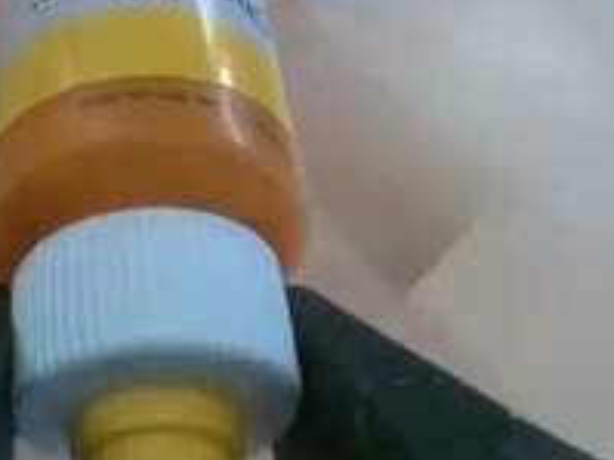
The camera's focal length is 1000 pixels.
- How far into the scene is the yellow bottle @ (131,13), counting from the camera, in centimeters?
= 10
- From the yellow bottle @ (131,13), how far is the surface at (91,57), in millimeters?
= 7
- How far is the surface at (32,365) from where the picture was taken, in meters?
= 0.09
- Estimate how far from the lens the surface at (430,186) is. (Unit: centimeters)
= 22
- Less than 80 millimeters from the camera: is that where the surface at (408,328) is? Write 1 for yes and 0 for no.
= 0
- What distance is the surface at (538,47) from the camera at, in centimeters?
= 28
